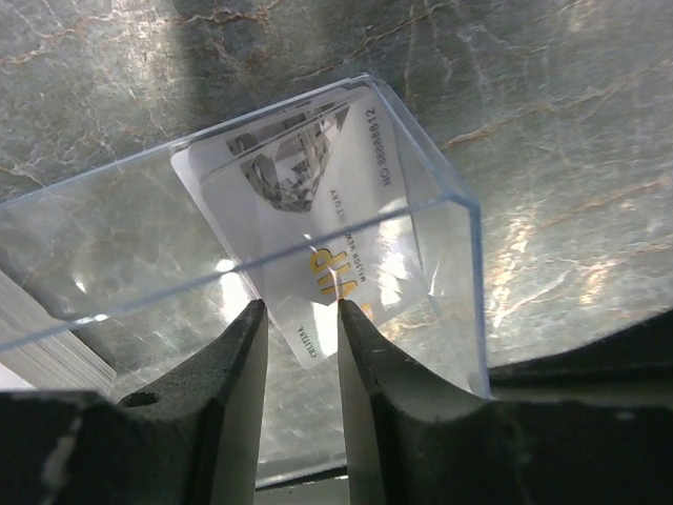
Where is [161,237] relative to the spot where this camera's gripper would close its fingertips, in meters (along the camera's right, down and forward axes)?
(-0.048, -0.024, 0.001)

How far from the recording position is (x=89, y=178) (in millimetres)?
131

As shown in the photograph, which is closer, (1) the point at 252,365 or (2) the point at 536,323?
(1) the point at 252,365

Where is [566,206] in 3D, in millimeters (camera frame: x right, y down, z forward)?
(85, -17, 175)

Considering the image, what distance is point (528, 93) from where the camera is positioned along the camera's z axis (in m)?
0.141

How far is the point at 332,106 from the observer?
0.125 m

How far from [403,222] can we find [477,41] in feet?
0.196

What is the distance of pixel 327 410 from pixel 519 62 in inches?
7.33

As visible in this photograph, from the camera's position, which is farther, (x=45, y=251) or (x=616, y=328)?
(x=616, y=328)

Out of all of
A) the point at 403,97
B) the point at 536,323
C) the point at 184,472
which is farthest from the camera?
the point at 536,323

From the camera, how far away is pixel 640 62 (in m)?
0.141

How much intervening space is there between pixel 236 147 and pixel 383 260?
6.7cm

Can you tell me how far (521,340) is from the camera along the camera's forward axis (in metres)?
0.230

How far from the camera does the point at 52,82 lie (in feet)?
0.368

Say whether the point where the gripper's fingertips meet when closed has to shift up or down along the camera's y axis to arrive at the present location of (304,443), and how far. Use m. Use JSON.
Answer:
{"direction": "down", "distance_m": 0.092}

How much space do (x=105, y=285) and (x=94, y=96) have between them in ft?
0.232

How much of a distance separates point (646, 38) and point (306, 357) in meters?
0.158

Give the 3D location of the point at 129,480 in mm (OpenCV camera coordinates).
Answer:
(-19, 21, 40)

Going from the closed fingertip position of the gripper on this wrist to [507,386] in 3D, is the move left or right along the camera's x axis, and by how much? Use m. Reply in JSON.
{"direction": "right", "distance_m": 0.059}

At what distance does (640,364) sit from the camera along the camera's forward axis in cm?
9.6

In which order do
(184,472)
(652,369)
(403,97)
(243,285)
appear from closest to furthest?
(184,472), (652,369), (403,97), (243,285)

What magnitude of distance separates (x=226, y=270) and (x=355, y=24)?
0.300ft

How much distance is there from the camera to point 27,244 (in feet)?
0.463

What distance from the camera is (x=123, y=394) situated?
7.92 inches

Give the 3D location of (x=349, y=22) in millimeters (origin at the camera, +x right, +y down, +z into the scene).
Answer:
(3, -59, 117)

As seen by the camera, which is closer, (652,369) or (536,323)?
(652,369)

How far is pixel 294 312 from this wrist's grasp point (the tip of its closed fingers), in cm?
2.3
